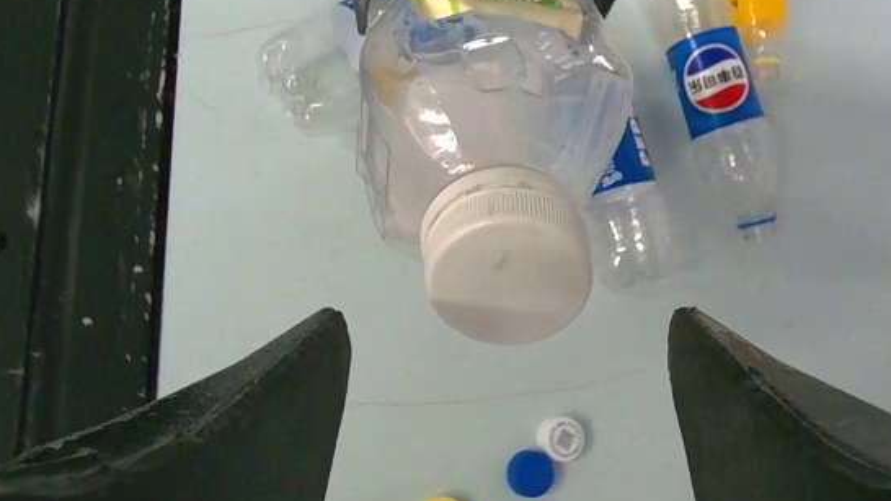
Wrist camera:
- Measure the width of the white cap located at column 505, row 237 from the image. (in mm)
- Just about 36 mm.
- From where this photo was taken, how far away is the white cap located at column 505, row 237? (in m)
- Close to 0.149 m.
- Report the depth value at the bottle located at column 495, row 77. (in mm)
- Approximately 177 mm.
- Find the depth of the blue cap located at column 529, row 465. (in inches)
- Its depth is about 18.3 in.
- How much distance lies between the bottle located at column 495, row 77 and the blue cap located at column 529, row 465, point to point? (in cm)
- That's roughly 34.6 cm.
